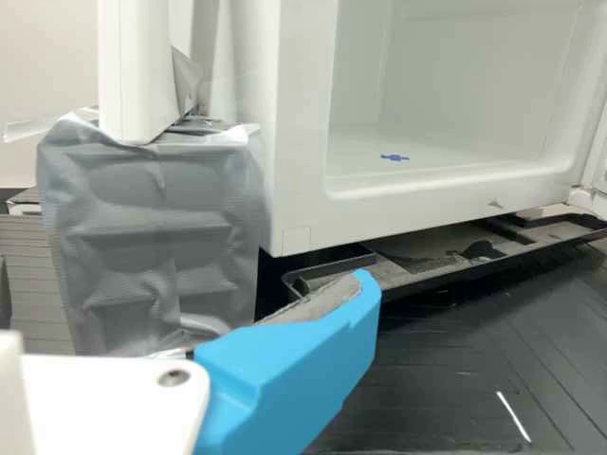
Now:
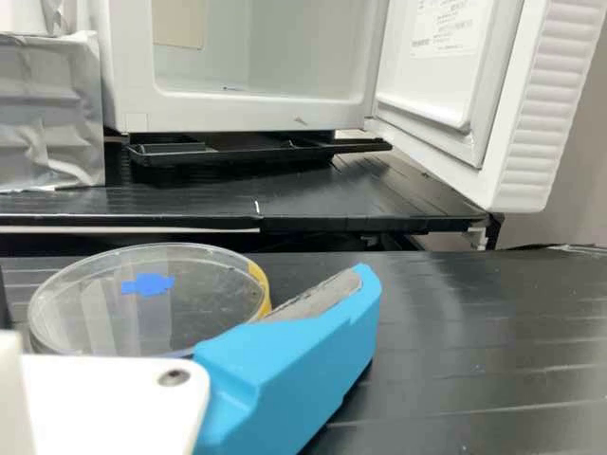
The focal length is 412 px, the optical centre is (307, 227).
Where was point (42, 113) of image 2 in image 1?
[176, 251]
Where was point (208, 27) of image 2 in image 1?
[336, 67]
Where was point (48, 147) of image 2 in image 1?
[181, 297]
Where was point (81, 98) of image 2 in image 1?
[231, 225]
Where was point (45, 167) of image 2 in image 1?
[176, 325]
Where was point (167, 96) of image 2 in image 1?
[337, 199]
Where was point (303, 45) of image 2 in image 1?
[468, 87]
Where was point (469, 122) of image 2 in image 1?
out of view
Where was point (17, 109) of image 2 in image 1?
[142, 250]
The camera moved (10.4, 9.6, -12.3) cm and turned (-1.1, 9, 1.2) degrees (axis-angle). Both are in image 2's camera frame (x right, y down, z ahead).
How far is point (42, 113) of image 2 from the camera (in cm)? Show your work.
Same point in image 1: (176, 251)
Lens distortion: small
Corrected for the turn = (176, 251) rotated by (1.1, -9, -1.2) degrees = (101, 248)
Parallax in y = 248 - 113 = 135 px
Pixels from centre = 248 - 227 = 21 px
Depth = (focal length * move down - pixels from centre * move ahead) / parallax = (412 * 9.6 - 21 * (-12.3)) / 135 = (3955.2 - (-258.3)) / 135 = 4213.5 / 135 = 31.2 cm
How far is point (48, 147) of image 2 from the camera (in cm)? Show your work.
Same point in image 1: (181, 297)
Lens distortion: small
Corrected for the turn = (181, 297) rotated by (1.1, -9, -1.2) degrees = (108, 297)
Parallax in y = 297 - 147 = 150 px
Pixels from centre = 297 - 227 = 70 px
Depth = (focal length * move down - pixels from centre * move ahead) / parallax = (412 * 9.6 - 70 * (-12.3)) / 150 = (3955.2 - (-861)) / 150 = 4816.2 / 150 = 32.1 cm
